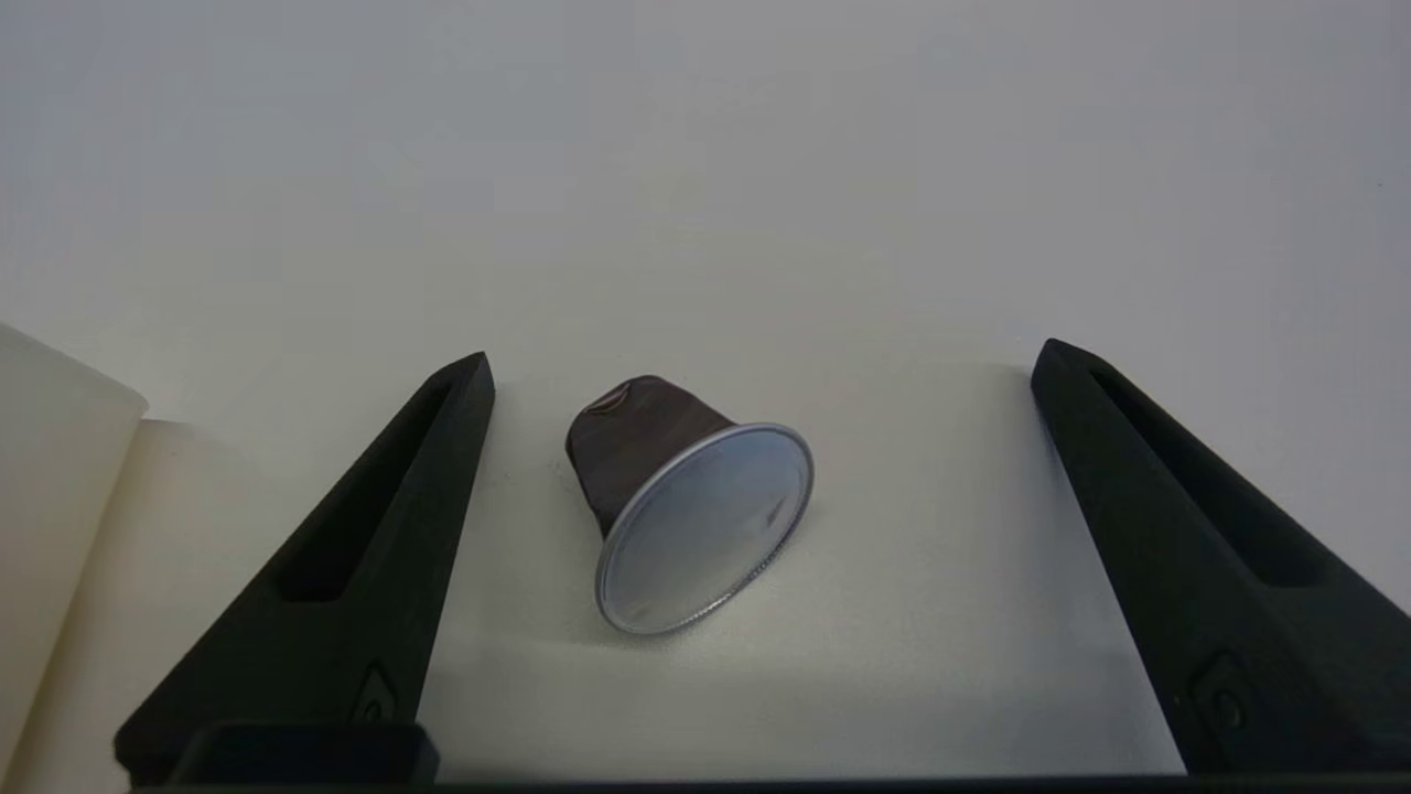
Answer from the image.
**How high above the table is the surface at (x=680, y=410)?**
About 28 mm.

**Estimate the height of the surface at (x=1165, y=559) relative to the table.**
About 29 mm.

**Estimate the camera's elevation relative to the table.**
About 116 mm.

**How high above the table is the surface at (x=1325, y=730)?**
About 45 mm.

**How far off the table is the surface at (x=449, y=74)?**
About 0 mm.

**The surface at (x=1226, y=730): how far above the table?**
About 32 mm.

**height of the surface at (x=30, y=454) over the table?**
About 20 mm.

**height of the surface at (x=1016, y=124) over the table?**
About 0 mm.

